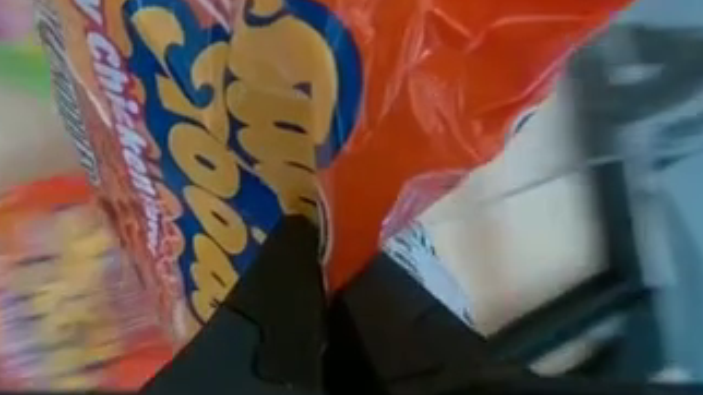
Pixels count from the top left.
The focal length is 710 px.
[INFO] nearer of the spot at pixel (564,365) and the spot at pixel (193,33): The spot at pixel (193,33).
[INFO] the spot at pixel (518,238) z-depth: 45.4 centimetres.
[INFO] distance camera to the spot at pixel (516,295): 46.6 centimetres.
